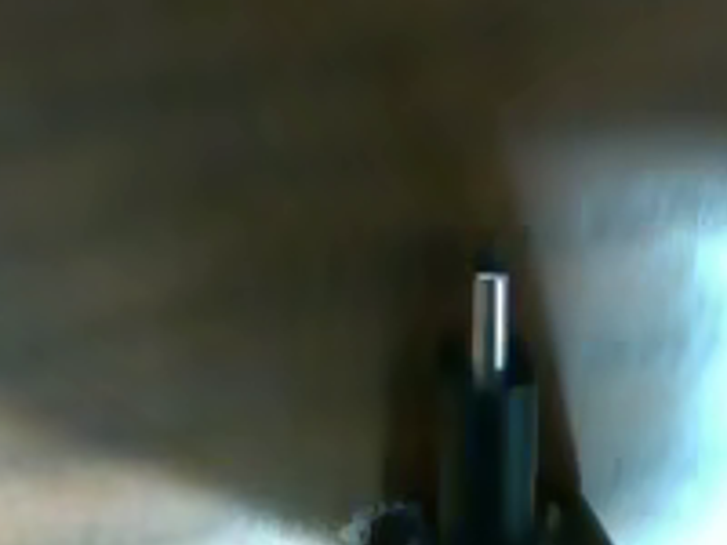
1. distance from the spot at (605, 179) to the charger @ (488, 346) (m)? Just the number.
0.015
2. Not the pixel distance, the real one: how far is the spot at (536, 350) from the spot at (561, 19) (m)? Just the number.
0.026
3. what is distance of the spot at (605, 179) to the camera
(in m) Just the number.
0.079
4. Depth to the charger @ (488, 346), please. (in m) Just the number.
0.085
